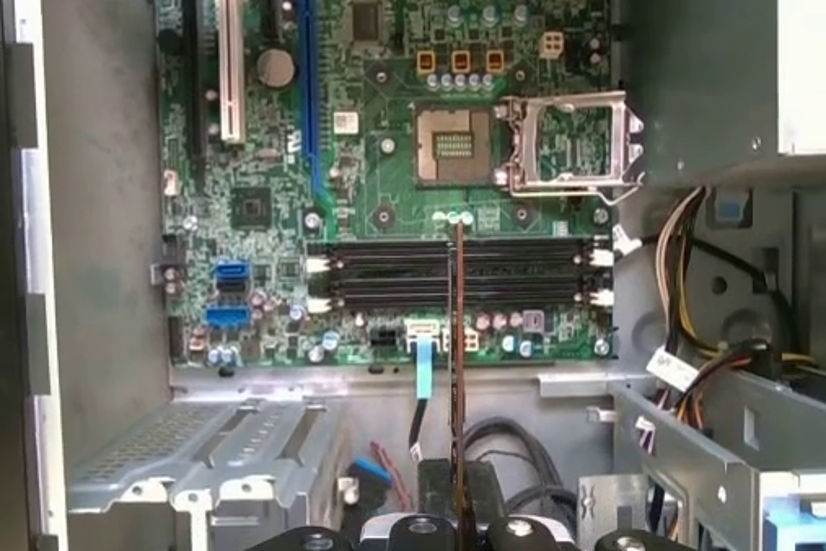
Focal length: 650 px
Question: Looking at this photo, what's the depth of the square chip at x=455, y=157 in cm? Round it.
Answer: 35

Question: How broad is the square chip at x=455, y=157 in cm? Round it.
Answer: 4

